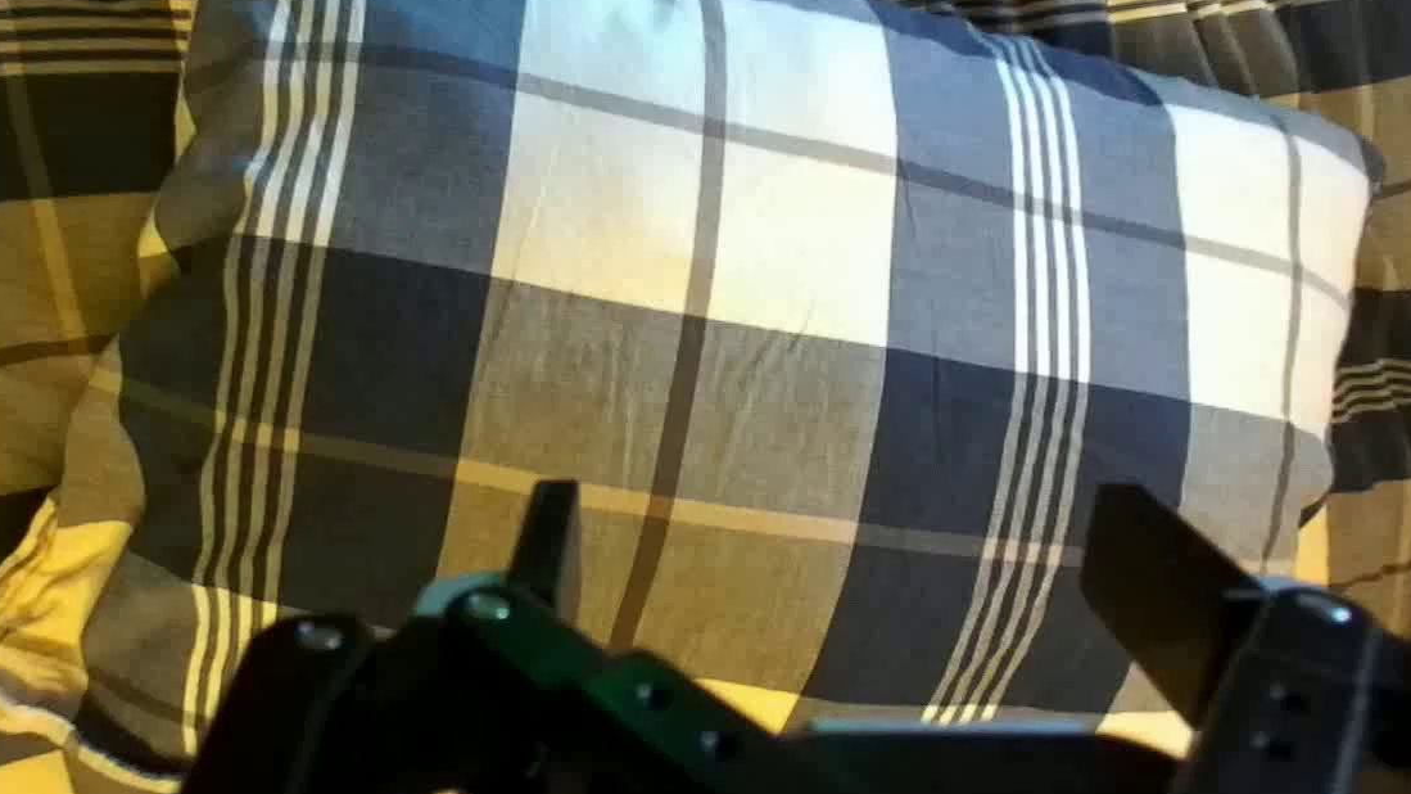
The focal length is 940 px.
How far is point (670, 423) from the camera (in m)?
0.357
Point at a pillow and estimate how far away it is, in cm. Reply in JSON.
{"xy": [765, 253], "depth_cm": 36.4}
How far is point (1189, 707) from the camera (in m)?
0.131
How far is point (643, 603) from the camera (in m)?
0.369
